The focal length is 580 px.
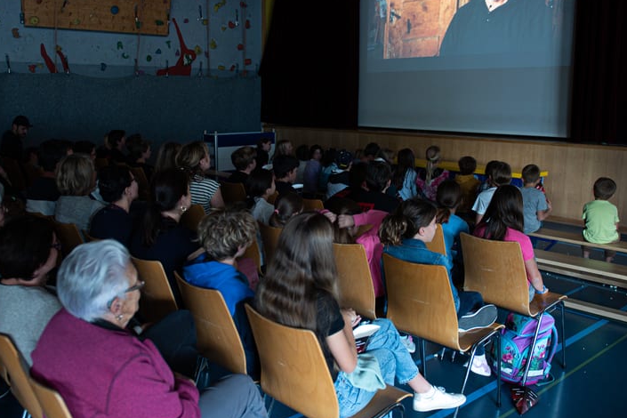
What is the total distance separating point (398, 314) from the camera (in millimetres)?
3100

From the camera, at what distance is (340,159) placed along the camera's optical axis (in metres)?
6.53

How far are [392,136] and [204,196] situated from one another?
5355 mm

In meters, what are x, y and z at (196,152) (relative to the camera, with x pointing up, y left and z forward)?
(0.48, 0.99, 4.87)

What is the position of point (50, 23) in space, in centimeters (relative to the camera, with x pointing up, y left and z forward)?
(271, 385, 833)

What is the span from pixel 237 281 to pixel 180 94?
26.4 ft

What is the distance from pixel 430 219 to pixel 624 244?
231cm

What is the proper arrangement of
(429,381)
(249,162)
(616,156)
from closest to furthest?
(429,381), (249,162), (616,156)

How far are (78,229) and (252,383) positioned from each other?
81.8 inches

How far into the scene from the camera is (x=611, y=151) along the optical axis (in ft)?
23.3

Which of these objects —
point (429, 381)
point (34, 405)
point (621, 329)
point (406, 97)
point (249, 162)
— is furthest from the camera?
point (406, 97)

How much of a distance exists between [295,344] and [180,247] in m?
1.16

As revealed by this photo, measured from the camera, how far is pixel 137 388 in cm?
160

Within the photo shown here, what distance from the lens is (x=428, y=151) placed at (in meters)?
7.25

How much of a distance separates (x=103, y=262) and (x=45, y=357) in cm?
31

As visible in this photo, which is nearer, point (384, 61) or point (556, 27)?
point (556, 27)

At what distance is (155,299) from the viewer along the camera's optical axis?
9.22 ft

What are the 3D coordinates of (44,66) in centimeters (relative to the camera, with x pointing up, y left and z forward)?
(211, 398, 841)

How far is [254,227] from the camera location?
262 centimetres

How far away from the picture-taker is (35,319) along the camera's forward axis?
7.00 feet

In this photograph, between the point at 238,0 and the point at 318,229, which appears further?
the point at 238,0

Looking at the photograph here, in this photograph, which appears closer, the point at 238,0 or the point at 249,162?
the point at 249,162

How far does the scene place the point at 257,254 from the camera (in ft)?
12.4
